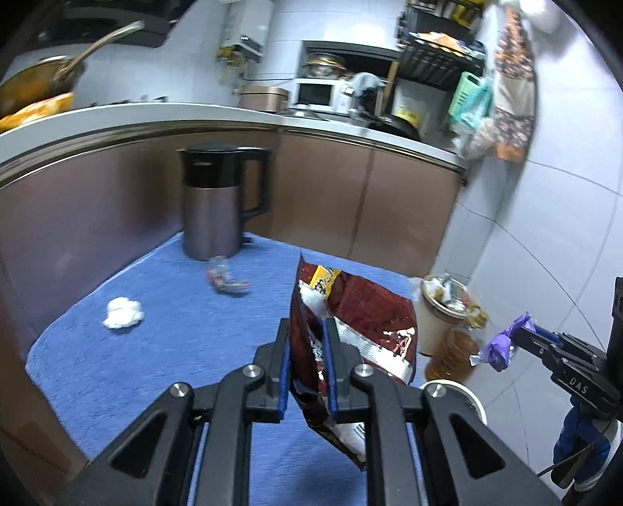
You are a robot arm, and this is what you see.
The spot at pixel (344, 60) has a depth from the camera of 1224 mm.
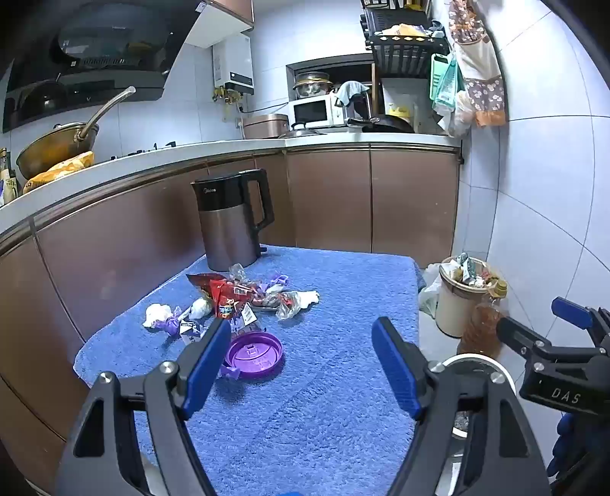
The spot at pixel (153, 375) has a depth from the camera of 63 mm.
